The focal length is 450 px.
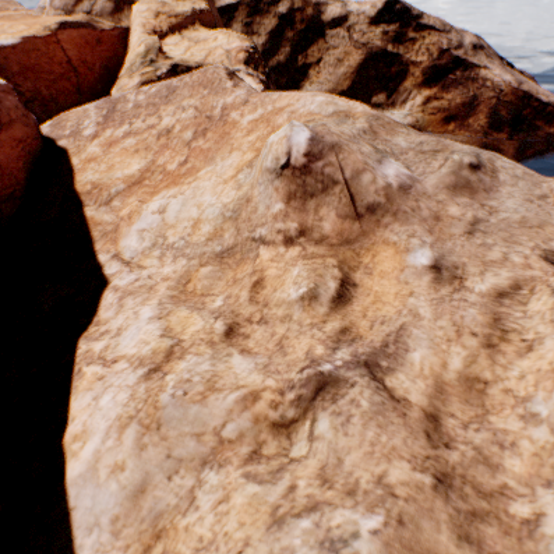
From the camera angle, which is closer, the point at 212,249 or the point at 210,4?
the point at 212,249

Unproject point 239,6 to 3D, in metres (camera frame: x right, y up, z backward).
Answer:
(-3.40, 24.87, -42.10)

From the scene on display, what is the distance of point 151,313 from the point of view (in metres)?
12.8

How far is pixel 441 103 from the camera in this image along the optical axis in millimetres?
39712

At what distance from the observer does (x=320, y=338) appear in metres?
10.7

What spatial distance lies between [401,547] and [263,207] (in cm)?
977

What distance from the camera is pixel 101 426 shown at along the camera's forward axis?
979 centimetres

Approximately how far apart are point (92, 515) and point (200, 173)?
12041 millimetres

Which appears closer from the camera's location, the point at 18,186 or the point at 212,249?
the point at 212,249

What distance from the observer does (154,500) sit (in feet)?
28.5

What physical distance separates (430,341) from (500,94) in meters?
36.4

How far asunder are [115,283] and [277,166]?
20.7 feet

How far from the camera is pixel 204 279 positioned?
44.9ft

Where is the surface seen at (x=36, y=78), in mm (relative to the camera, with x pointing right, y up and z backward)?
(-14717, 12144, -28317)

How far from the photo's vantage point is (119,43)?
3267 centimetres

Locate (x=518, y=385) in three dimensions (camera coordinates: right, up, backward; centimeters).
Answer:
(514, -232, -927)

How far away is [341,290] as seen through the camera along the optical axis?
11802mm

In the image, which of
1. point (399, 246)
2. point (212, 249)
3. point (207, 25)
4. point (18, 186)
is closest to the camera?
point (399, 246)

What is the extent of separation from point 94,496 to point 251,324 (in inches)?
203

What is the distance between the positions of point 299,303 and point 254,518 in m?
5.48

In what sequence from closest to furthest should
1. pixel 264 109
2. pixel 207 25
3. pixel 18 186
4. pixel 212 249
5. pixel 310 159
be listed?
1. pixel 310 159
2. pixel 212 249
3. pixel 264 109
4. pixel 18 186
5. pixel 207 25

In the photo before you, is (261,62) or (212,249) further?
(261,62)

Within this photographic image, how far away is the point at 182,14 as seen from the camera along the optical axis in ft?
114
